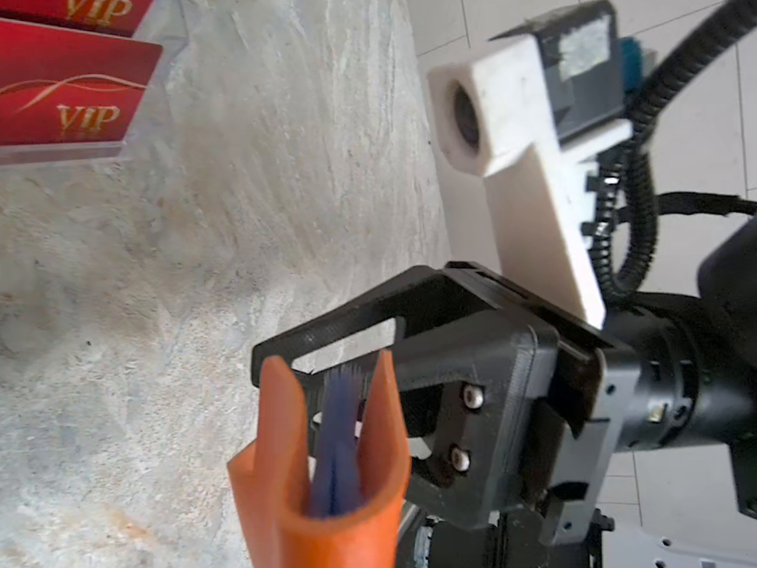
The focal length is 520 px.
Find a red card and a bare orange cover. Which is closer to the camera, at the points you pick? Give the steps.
Red card: pixel (44, 84), depth ≈ 18.5 cm
Bare orange cover: pixel (325, 562), depth ≈ 5.8 cm
Depths: 5.8 < 18.5
Answer: bare orange cover
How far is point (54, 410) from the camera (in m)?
0.211
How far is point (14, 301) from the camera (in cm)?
20.2
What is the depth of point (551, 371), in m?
0.160
